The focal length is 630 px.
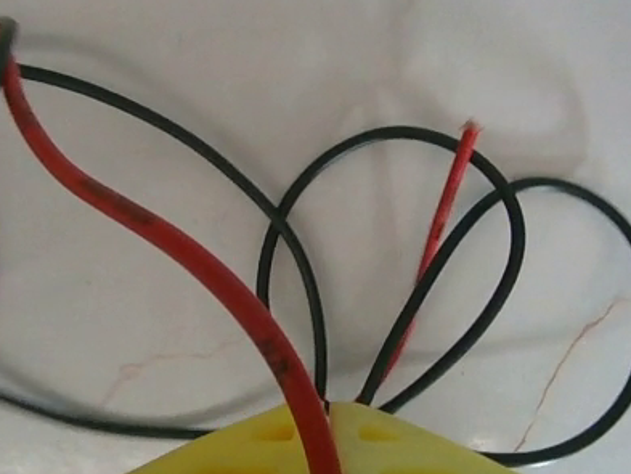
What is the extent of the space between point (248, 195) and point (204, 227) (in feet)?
0.047

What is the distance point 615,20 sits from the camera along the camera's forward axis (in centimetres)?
15.1

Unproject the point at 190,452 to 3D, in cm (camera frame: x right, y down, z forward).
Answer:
(-1.5, 2.6, 7.6)

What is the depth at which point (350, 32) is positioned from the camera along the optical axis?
15.1cm

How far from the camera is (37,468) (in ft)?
0.564

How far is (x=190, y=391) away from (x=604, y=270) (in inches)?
4.45

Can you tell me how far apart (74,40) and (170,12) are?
0.080ft

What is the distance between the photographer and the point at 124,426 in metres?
0.169

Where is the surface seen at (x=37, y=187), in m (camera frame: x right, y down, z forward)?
(-0.069, -0.013, 0.157)

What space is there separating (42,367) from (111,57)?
82mm

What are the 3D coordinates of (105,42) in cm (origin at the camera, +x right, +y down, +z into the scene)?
(-5.1, -4.7, 15.1)

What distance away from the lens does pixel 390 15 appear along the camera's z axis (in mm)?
150

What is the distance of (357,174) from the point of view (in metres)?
0.158

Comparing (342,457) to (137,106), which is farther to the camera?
(137,106)

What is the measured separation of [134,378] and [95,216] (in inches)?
1.73

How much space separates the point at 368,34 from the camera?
0.496 ft

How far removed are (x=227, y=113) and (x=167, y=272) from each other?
0.043m

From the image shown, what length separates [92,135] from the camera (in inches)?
6.10

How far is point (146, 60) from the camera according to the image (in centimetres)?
15.2

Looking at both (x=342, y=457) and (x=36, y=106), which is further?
(x=36, y=106)
